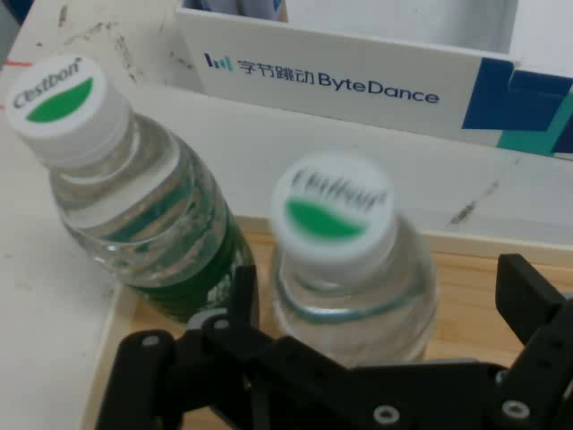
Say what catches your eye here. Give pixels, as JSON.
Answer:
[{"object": "clear water bottle", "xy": [346, 260]}]

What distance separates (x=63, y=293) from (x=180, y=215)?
181 mm

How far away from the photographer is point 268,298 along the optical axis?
1.047 ft

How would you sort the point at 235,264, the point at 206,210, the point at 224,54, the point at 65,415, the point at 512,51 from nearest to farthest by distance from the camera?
the point at 206,210, the point at 235,264, the point at 512,51, the point at 65,415, the point at 224,54

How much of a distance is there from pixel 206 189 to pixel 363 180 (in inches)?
3.65

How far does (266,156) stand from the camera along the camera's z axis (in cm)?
37.0

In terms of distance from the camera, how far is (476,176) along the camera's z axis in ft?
1.134

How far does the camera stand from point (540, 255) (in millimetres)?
305

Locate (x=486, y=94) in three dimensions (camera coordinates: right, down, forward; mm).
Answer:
(113, -68, 310)

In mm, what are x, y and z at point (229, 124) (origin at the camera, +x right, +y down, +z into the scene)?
(-41, -64, 384)

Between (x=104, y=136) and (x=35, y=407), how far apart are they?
0.736ft

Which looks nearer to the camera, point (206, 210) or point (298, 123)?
point (206, 210)

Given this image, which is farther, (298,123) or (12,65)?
(12,65)

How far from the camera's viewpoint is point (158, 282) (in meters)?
0.224

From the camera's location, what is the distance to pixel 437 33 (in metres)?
0.392

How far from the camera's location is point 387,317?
6.56 inches

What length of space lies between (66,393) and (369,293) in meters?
0.236

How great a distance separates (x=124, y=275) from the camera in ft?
0.714
